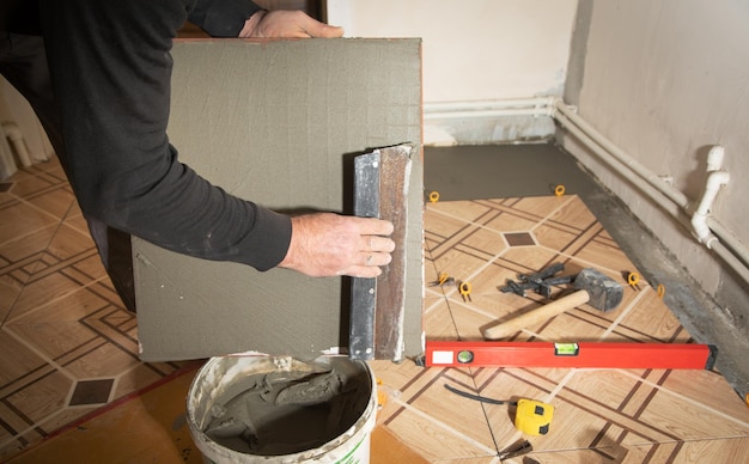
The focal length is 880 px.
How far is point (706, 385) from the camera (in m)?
1.622
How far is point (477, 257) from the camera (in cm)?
197.4
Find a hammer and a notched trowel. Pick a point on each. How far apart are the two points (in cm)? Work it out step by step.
Hammer: at (583, 294), depth ≈ 177.5 cm
Notched trowel: at (391, 282), depth ≈ 127.8 cm
Offset across the image ≈ 39.8 cm
Depth offset = 177.5 - 127.8 = 49.7 cm
Distance = √(offset across the image² + depth offset²) = √(39.8² + 49.7²) = 63.7 cm
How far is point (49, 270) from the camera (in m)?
1.966
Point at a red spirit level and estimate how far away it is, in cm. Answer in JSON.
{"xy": [573, 355], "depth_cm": 161.8}
